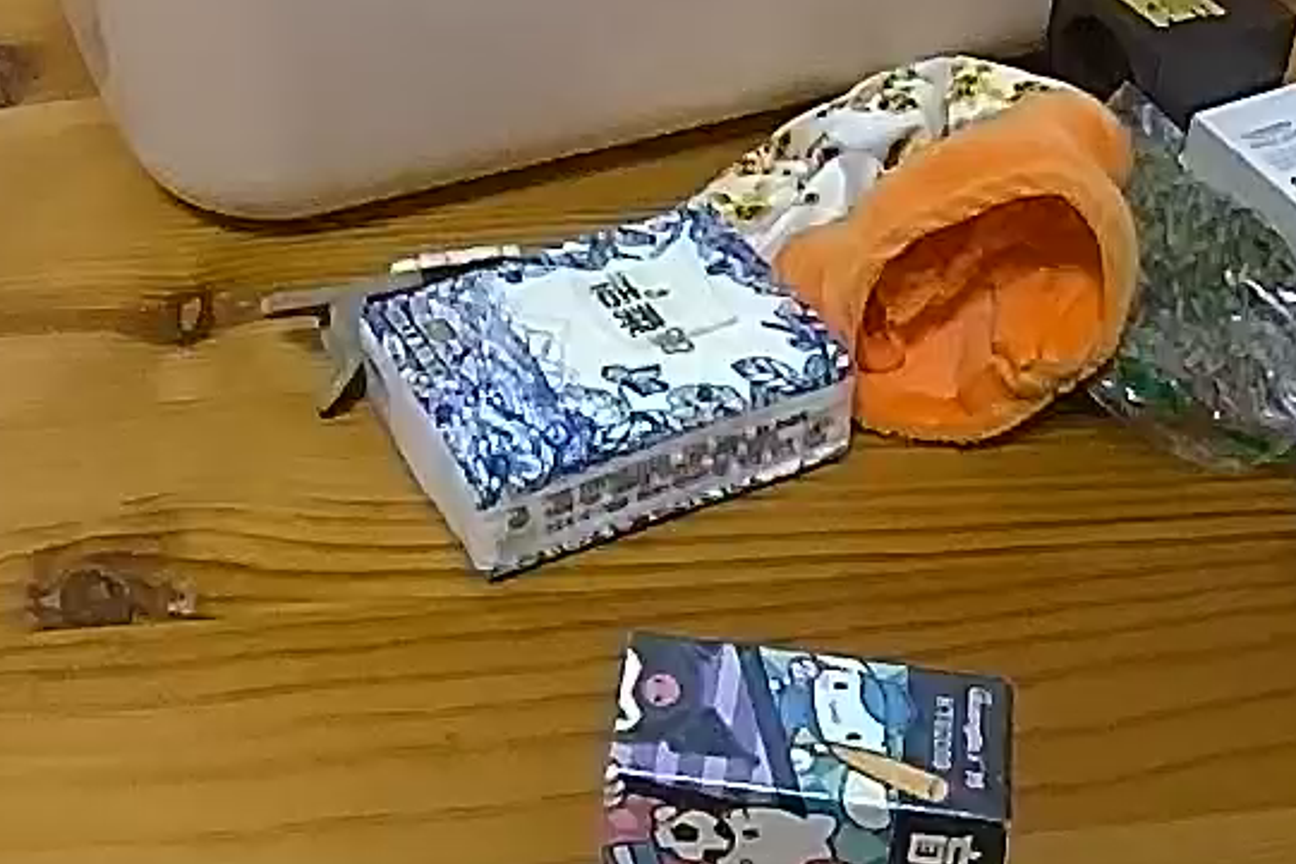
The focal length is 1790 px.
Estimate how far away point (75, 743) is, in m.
0.246
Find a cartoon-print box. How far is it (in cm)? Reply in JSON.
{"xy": [808, 783], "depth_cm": 21.6}
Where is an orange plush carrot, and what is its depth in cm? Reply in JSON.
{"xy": [983, 281], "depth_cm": 28.0}
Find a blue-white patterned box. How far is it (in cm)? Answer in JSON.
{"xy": [612, 388], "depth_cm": 26.2}
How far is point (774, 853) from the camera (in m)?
0.222
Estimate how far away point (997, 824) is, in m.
0.214
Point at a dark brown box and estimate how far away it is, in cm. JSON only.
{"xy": [1175, 17], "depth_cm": 32.4}
